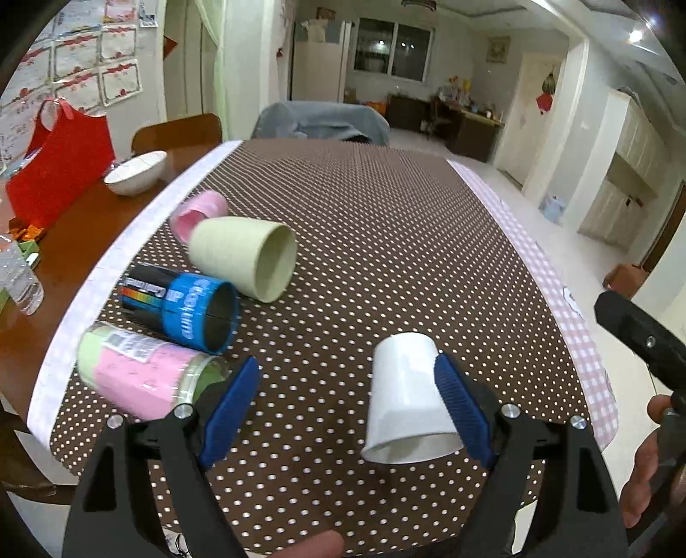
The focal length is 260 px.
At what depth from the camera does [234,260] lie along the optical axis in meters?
0.220

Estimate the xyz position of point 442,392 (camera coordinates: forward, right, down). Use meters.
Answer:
(0.102, 0.042, 0.045)

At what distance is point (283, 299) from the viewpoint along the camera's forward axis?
0.272m

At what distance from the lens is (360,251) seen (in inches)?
13.29

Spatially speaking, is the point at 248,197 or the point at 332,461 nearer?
the point at 332,461

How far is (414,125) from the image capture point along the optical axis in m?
3.870

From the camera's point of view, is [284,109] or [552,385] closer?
[552,385]

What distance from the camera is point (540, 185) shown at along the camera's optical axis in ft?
7.632

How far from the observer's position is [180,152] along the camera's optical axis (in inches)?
23.82

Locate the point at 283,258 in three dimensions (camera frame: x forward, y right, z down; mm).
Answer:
(282, -68, -32)

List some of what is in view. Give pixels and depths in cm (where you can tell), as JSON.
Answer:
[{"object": "brown dotted tablecloth", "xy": [386, 240], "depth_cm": 36.0}, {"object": "blue can", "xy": [189, 309], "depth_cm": 17.9}, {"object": "pink-and-green tumbler", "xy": [142, 382], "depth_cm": 12.8}, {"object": "white bowl", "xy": [134, 171]}, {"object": "white paper cup", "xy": [407, 397], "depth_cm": 15.4}]

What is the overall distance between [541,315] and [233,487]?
1.307ft

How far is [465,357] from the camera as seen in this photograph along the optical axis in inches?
9.55

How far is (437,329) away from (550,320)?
0.620 ft

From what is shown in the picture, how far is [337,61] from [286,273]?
3.740 meters

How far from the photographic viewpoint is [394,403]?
154mm

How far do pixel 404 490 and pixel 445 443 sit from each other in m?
0.049

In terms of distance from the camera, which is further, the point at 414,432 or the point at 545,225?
the point at 545,225
